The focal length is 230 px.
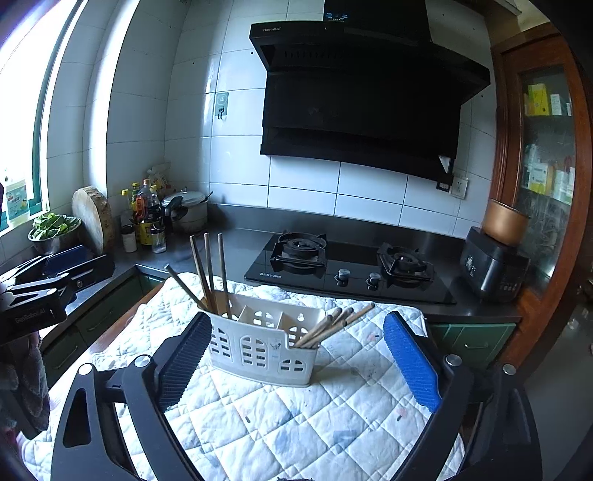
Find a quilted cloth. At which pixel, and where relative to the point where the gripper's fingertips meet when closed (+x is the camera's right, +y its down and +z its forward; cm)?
(297, 418), offset (0.1, 22.9, 16.4)

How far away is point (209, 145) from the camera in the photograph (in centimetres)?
101.6

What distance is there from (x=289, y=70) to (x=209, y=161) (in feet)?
1.980

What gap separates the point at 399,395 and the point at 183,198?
1.045 metres

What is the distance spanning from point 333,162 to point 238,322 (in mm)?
874

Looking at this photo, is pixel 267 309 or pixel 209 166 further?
pixel 209 166

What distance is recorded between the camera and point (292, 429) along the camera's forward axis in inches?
10.70

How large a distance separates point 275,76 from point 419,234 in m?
0.989

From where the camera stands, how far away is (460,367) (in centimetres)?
6.0

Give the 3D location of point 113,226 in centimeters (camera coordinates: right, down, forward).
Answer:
(-70.6, -9.7, 67.3)

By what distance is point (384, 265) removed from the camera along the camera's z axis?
0.857 meters

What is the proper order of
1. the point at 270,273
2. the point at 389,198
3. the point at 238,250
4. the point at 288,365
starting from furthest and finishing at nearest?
1. the point at 389,198
2. the point at 238,250
3. the point at 270,273
4. the point at 288,365

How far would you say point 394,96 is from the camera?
71.7 cm

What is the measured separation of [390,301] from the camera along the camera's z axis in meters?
0.655

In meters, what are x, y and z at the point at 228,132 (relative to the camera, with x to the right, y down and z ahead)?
(-0.330, -0.589, 0.978)

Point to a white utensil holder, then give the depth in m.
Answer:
[259,348], 0.315 m

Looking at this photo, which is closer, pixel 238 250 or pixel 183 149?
pixel 238 250

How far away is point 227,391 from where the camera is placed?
322mm

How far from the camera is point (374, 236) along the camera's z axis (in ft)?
3.421
